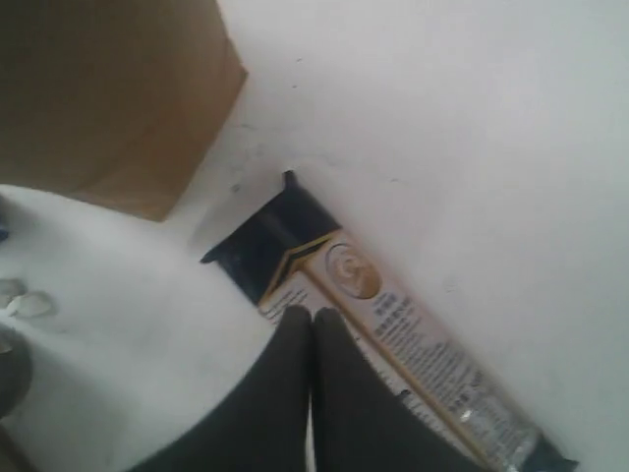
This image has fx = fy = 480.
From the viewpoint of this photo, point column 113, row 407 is 36 cm away.
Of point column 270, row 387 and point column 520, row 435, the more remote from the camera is point column 520, row 435.
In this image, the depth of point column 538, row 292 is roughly 37 cm.
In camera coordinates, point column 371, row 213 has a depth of 38 cm.
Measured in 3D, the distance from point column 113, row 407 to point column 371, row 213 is 24 cm.
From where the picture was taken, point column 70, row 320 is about 36 cm away.
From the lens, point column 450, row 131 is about 39 cm away.
